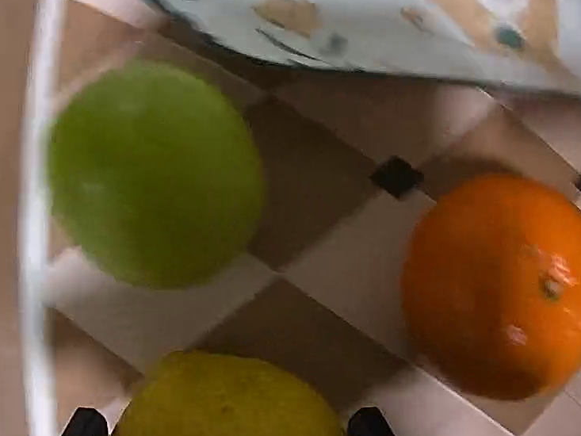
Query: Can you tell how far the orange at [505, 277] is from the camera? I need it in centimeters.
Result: Around 9.7 centimeters
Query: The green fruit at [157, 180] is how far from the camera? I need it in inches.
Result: Around 4.0 inches
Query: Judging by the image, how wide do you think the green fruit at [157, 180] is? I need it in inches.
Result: Around 2.0 inches
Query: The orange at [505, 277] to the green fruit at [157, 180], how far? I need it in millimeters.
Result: Around 81 millimeters
